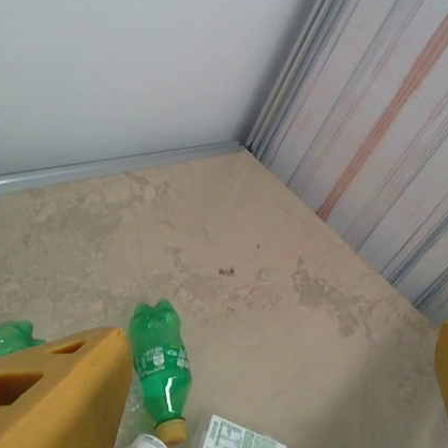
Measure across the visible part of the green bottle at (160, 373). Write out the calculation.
True span: about 5.2 cm
Edges: (140, 378), (188, 368)
Span in the image = sqrt((188 - 140)^2 + (378 - 368)^2) = 49 px
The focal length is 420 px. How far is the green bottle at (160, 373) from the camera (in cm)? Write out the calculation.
Distance = focal length * true span / span in the image = 420 * 5.2 / 49 = 44.6 cm
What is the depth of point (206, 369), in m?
0.540
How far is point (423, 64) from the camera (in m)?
0.819
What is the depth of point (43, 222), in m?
0.604
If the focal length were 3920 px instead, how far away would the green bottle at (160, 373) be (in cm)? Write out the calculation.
Distance = focal length * true span / span in the image = 3920 * 5.2 / 49 = 416.0 cm
